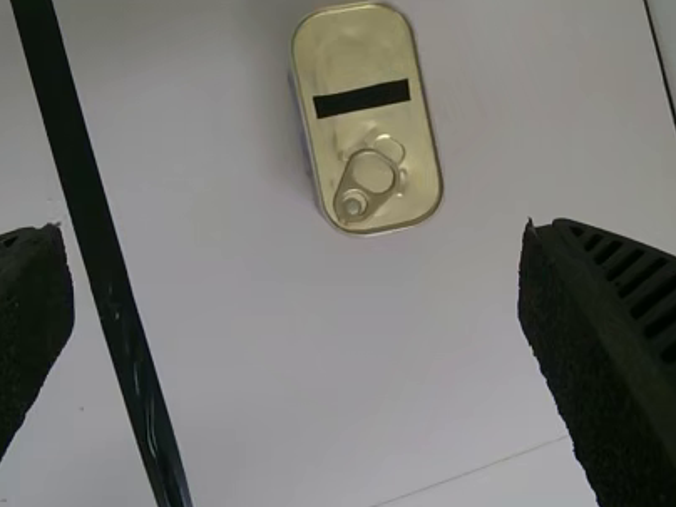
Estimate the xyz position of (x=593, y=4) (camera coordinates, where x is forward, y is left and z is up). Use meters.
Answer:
(0.344, -0.138, 0.135)

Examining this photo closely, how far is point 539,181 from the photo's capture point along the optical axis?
345 mm

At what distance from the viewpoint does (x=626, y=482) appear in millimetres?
77

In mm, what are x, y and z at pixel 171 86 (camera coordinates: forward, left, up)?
(315, 81, 82)

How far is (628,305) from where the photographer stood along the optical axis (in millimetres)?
89

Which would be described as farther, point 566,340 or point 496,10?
point 496,10

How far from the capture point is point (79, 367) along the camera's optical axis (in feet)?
1.04

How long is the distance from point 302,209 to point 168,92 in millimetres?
87

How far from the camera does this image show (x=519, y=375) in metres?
0.35

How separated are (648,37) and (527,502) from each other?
0.26 meters

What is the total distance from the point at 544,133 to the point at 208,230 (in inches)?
7.16

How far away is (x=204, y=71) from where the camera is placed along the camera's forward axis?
0.32 meters

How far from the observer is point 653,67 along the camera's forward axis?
1.152 ft

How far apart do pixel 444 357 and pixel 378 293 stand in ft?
0.16

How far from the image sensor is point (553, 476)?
0.35 metres

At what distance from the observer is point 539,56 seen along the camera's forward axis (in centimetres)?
34.1

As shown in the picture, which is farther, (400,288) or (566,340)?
(400,288)

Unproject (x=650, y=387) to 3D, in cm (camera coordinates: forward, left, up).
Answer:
(7.4, -3.5, -1.5)

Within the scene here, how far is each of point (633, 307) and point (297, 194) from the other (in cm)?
24.8

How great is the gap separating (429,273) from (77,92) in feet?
0.64

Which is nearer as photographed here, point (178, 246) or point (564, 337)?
point (564, 337)
